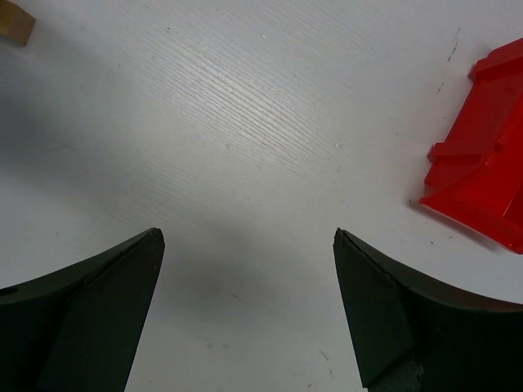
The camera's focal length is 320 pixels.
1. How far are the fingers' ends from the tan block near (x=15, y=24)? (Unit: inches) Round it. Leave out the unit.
10
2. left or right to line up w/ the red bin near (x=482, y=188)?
right
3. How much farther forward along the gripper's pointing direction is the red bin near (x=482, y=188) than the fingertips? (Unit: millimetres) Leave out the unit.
136
